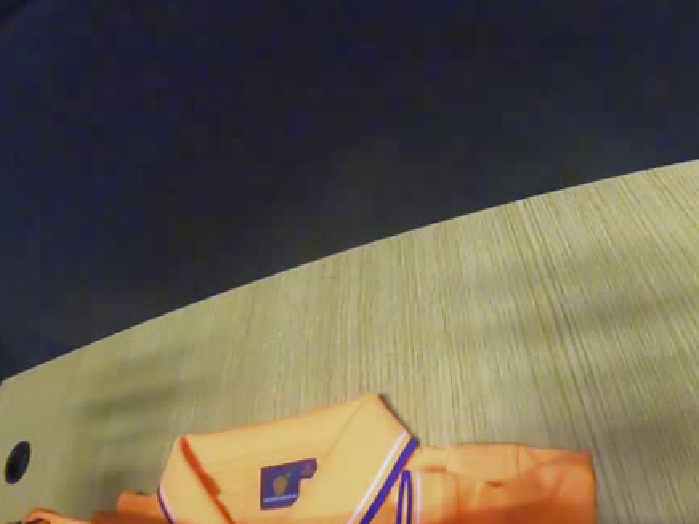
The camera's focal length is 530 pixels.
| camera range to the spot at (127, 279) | 40.8 cm |
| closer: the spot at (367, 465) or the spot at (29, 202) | the spot at (367, 465) |
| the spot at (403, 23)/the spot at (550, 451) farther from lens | the spot at (403, 23) |
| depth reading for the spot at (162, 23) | 23.6 cm |
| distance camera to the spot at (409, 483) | 21.6 cm |
